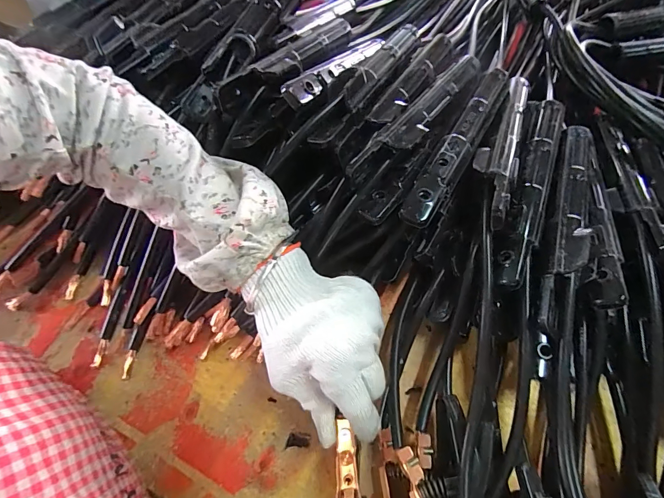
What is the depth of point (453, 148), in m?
0.29
